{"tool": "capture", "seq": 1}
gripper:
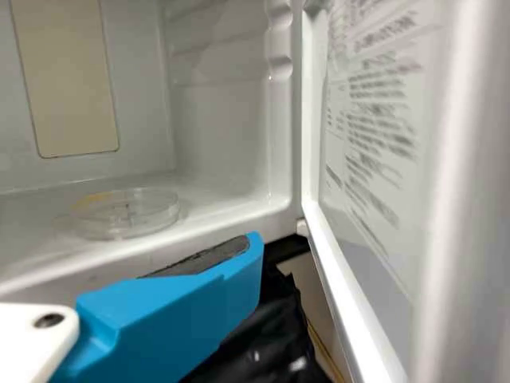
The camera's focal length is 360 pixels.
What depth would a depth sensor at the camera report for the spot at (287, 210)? 34.4 cm.
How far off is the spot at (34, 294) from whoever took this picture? 24.6 cm.
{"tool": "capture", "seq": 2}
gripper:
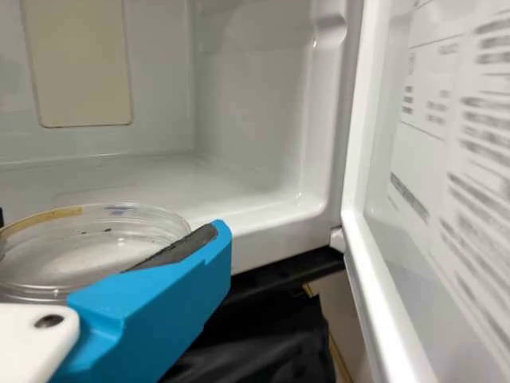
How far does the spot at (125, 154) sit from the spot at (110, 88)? 7.7 cm.
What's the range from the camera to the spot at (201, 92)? 42.7 cm.
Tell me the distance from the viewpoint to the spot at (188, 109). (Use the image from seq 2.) 44.7 cm.
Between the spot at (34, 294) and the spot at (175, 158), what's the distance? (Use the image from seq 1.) 29.6 cm.
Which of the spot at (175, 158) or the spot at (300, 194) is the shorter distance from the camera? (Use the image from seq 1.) The spot at (300, 194).
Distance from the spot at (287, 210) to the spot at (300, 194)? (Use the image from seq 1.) 2.0 cm.
